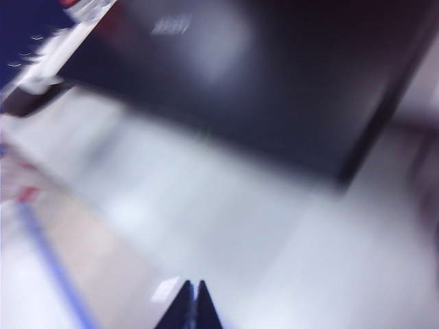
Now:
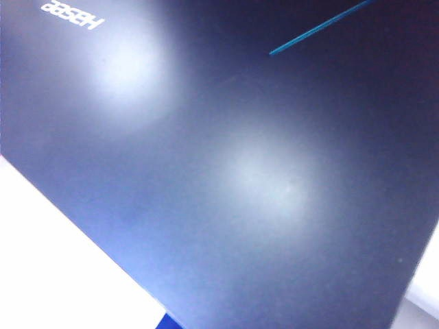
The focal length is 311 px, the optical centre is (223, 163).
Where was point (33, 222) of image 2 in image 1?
[164, 169]
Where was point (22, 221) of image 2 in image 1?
[157, 169]
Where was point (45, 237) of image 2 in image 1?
[174, 176]
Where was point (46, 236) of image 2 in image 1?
[174, 176]
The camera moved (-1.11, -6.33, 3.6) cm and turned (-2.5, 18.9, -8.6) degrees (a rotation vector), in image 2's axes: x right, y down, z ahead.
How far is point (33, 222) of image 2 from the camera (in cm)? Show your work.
Same point in image 1: (164, 169)
Lens distortion: small
Corrected for the turn = (164, 169) rotated by (2.5, -18.9, 8.6) degrees = (47, 137)
Disparity in y = 137 − 222 = -85 px
Pixels from centre = 137 − 163 = -26 px
Depth = (focal length × move down − pixels from centre × move ahead) ÷ disparity = (311 × (-6.33) − (-26) × 3.6) ÷ (-85) = (-1968.63 − (-93.6)) ÷ (-85) = -1875.03 ÷ (-85) = 22.1 cm
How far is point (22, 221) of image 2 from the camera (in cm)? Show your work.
Same point in image 1: (157, 169)
Lens distortion: small
Corrected for the turn = (157, 169) rotated by (2.5, -18.9, 8.6) degrees = (38, 135)
Disparity in y = 135 − 221 = -86 px
Pixels from centre = 135 − 163 = -28 px
Depth = (focal length × move down − pixels from centre × move ahead) ÷ disparity = (311 × (-6.33) − (-28) × 3.6) ÷ (-86) = (-1968.63 − (-100.8)) ÷ (-86) = -1867.83 ÷ (-86) = 21.7 cm
